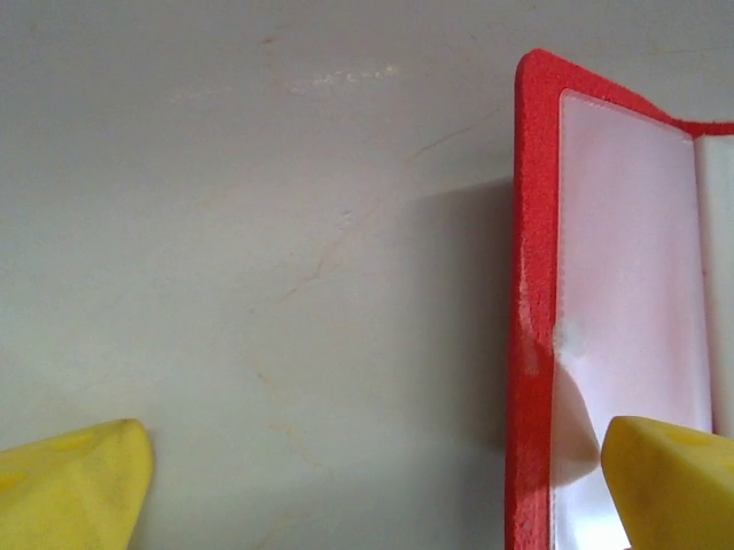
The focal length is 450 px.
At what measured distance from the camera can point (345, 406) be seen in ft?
0.342

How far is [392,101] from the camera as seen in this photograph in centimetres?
11.1

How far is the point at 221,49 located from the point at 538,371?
0.326ft

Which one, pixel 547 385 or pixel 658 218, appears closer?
pixel 547 385

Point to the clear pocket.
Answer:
(625,252)

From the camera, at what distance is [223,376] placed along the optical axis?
0.327 ft

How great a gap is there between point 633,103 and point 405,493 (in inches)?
4.18

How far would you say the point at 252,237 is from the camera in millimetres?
103

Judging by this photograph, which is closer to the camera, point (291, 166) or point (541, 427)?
point (541, 427)

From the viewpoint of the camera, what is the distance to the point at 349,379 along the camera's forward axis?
105 millimetres

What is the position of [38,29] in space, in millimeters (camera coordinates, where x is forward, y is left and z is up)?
(98, 72, 54)

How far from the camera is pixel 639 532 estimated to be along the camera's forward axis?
0.082 meters

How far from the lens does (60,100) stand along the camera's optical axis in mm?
98

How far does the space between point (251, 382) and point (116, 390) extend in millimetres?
28

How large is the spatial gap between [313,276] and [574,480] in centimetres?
7.0

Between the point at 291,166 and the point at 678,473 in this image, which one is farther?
the point at 291,166

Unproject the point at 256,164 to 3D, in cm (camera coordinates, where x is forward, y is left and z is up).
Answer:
(10.4, 2.6, 2.5)

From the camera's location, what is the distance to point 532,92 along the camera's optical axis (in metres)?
0.087
